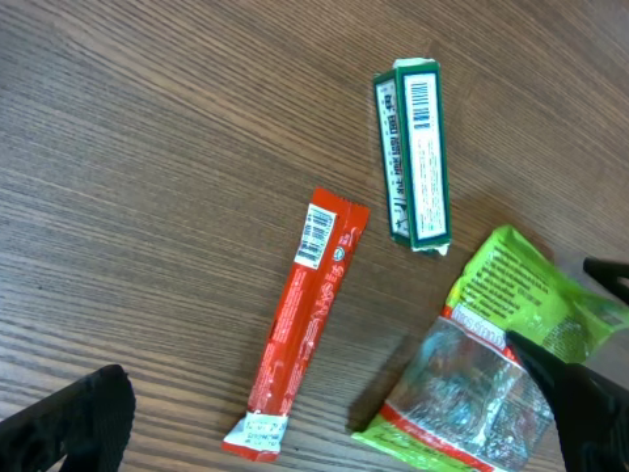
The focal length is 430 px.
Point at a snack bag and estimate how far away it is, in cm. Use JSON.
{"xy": [463, 420], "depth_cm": 27.1}
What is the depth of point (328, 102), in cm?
23.0
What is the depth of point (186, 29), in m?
0.200
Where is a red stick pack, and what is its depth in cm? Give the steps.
Position in the image: (337, 216)
Edges: (274, 320), (318, 336)
Apparent size = √((318 − 274)² + (336 − 320)²) = 47 px
Real size ≈ 2.7 cm
Distance = focal length × real size ÷ apparent size = 430 × 2.7 ÷ 47 = 24.7 cm
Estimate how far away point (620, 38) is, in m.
0.301
